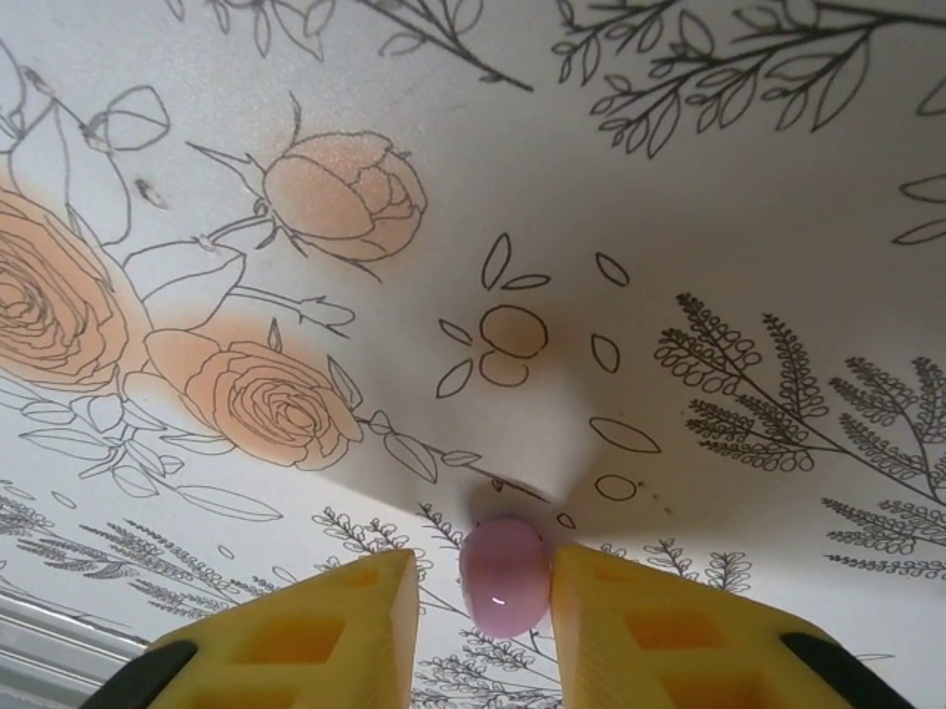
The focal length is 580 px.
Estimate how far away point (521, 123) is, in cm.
5.8
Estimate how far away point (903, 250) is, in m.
0.060
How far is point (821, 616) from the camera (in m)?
0.100
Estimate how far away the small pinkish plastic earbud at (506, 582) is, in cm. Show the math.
True span ≈ 2.0 cm
Opposite edges: (496, 519), (515, 635)
Span in pixels = √((515 − 496)² + (635 − 519)²) = 118 px
Depth = focal length × true span ÷ span in pixels = 580 × 2.0 ÷ 118 = 9.8 cm
